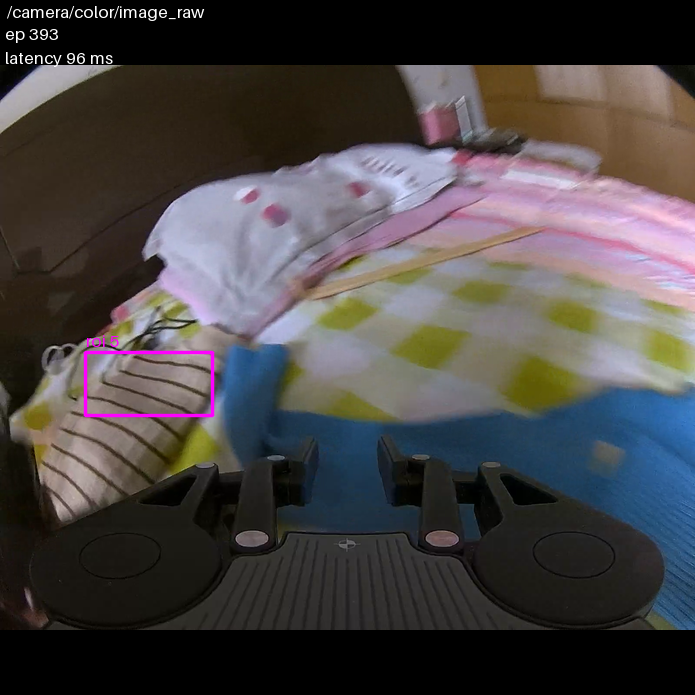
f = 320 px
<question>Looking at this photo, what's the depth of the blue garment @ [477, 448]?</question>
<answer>18.9 centimetres</answer>
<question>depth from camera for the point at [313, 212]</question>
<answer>42.6 centimetres</answer>
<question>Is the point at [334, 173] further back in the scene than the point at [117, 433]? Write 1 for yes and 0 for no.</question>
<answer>1</answer>
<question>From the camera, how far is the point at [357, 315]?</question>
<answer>35.3 centimetres</answer>
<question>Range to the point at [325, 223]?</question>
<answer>43.6 centimetres</answer>
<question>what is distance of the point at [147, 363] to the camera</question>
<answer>35.3 centimetres</answer>
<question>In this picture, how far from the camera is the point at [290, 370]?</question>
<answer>31.1 centimetres</answer>
